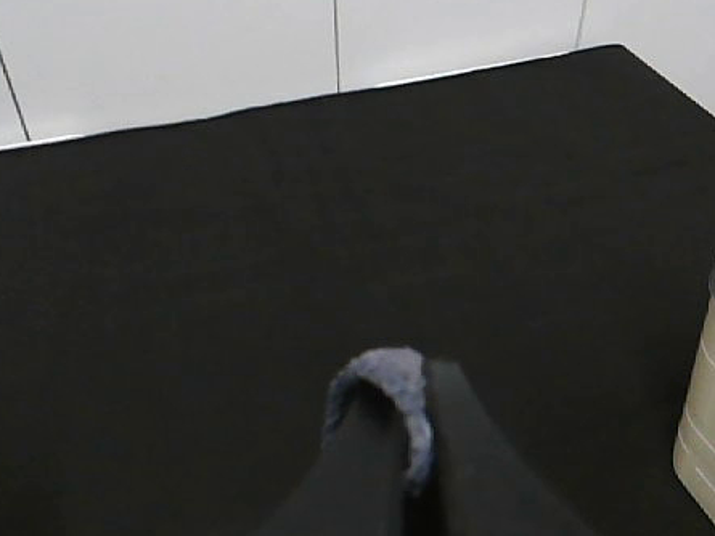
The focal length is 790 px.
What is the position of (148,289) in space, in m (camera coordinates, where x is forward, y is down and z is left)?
(0.805, 0.020, 0.206)

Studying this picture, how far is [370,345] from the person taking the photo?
0.74 meters

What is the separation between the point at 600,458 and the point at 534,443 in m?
0.05

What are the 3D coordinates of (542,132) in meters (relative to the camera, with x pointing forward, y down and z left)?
(0.993, -0.174, -0.236)

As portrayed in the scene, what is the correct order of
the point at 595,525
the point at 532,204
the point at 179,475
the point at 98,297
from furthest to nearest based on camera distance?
the point at 532,204
the point at 98,297
the point at 179,475
the point at 595,525

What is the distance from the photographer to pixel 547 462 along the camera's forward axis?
0.64 metres

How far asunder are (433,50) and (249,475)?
0.69 metres

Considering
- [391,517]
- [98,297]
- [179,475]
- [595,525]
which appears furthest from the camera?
[98,297]

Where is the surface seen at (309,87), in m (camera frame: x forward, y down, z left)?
(1.096, -0.252, 0.067)

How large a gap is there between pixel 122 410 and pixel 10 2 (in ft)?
1.64

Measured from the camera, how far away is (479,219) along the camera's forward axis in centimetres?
87.1

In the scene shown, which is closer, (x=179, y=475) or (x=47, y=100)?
(x=179, y=475)

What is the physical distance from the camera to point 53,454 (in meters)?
0.67

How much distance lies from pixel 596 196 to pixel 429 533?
0.84m

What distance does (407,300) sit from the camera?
78.1 cm

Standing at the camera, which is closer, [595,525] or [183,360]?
[595,525]

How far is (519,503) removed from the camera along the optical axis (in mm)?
80

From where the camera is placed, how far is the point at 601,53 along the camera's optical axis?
3.753 feet

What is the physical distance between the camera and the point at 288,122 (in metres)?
1.02

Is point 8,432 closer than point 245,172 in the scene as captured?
Yes

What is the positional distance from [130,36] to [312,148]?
0.26 m

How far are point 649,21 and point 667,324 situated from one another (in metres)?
0.67

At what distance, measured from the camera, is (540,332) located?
2.438 feet
